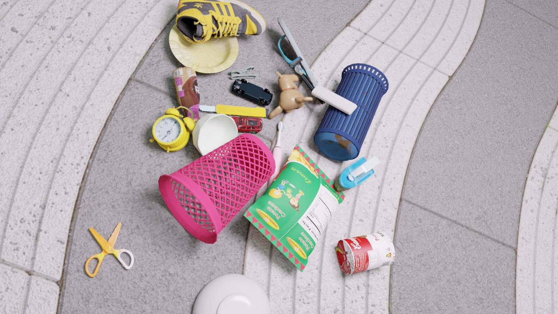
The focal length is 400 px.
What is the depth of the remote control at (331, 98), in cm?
104.5
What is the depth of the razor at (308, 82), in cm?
109.2
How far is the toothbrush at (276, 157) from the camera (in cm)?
104.8
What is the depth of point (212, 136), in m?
0.957
